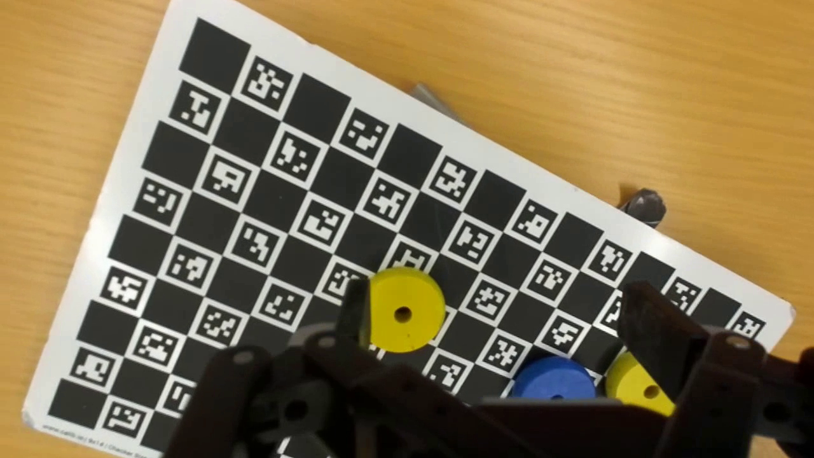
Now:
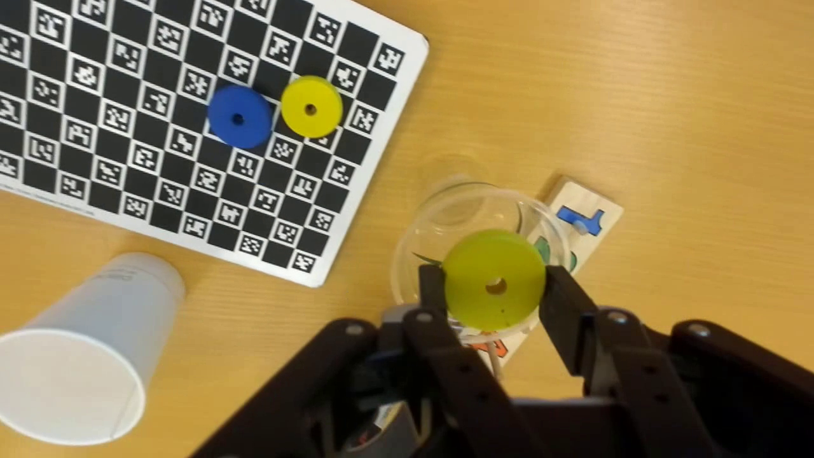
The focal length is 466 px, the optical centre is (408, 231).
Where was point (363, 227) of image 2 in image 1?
out of view
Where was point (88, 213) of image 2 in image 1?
out of view
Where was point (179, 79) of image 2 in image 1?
[485, 347]
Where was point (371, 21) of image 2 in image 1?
[736, 288]
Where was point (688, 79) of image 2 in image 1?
out of view
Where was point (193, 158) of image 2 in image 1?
hidden
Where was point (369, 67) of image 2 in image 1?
hidden
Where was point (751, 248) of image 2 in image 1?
out of view
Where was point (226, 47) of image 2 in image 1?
[556, 312]
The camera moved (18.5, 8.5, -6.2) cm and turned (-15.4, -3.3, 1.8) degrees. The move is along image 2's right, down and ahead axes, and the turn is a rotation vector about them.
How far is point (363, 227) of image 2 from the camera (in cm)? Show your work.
Match in image 1: out of view, so can't triangulate
Estimated depth ≈ 34.9 cm
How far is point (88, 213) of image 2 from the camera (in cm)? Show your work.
Match in image 1: out of view, so can't triangulate
Estimated depth ≈ 32.1 cm
